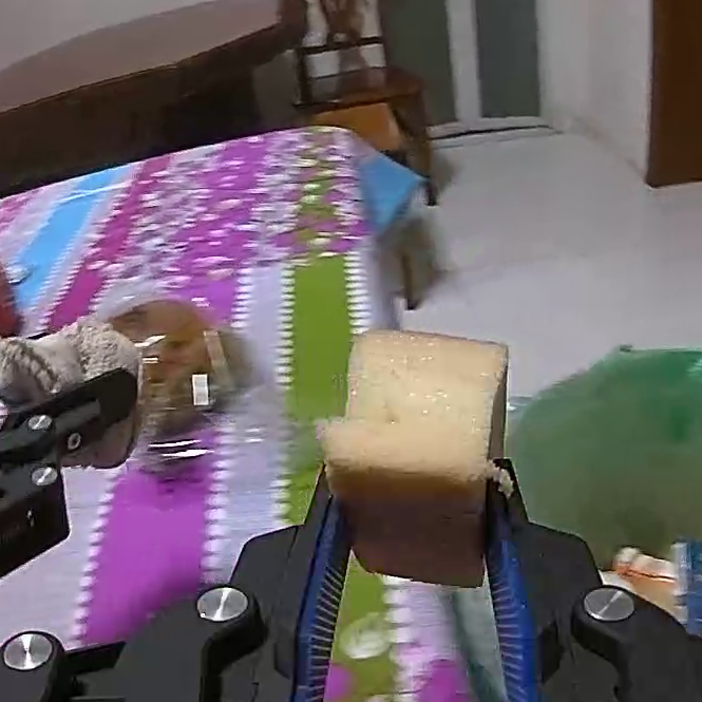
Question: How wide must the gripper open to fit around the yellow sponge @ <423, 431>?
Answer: I'd say 2.8 cm.

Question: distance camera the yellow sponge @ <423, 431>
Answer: The yellow sponge @ <423, 431> sits about 10.4 cm away.

